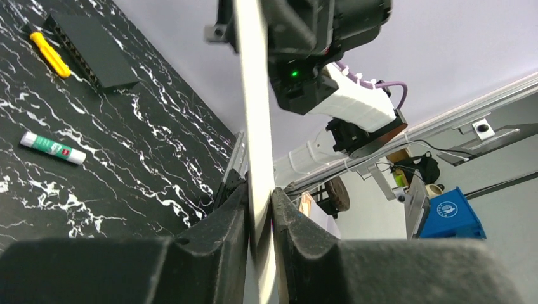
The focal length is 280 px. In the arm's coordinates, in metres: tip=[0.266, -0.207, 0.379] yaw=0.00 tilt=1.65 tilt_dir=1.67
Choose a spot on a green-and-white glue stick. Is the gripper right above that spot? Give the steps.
Green-and-white glue stick: pixel (32, 140)
Going straight down, the gripper lands: below the picture
Offset right in the picture ≈ -0.091 m
Offset up in the picture ≈ 0.200 m
Picture right, in the arm's axes = (cos(yaw), sin(yaw)) = (cos(0.00), sin(0.00)) = (1.000, 0.000)
Picture up, in the arm's axes = (-sin(yaw), cos(yaw)) = (0.000, 1.000)
Move = offset right × picture right + offset up × picture up = -0.091 × (1.000, 0.000) + 0.200 × (0.000, 1.000) = (-0.091, 0.200) m
Goal = tip + move = (0.266, -0.207) + (-0.091, 0.200) = (0.175, -0.007) m
Length of the move = √((-0.091)² + 0.200²) = 0.220 m
Lined up (within 0.02 m)? 0.220 ≥ 0.02, so no
